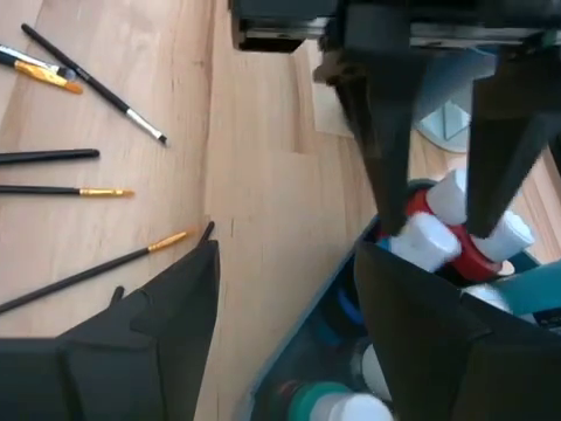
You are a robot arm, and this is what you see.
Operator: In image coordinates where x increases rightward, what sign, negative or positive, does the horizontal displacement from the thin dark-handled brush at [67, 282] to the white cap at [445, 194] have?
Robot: positive
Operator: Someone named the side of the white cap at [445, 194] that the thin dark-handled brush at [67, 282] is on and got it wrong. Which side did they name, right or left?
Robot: right
